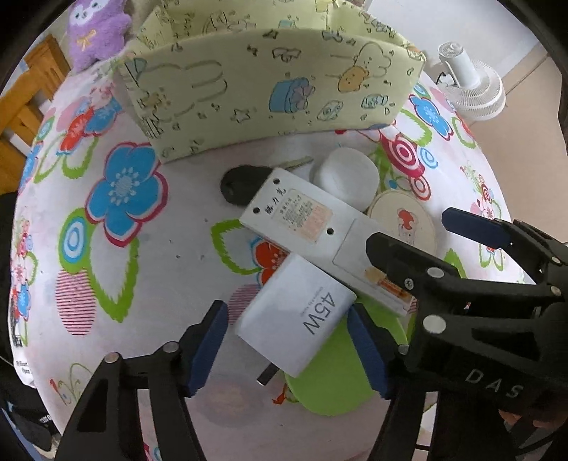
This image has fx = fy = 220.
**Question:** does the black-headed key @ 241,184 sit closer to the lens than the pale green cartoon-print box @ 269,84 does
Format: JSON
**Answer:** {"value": false}

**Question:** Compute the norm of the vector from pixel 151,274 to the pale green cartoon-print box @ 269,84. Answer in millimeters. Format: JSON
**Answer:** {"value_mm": 143}

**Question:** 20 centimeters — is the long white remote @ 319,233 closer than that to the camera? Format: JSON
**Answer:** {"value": true}

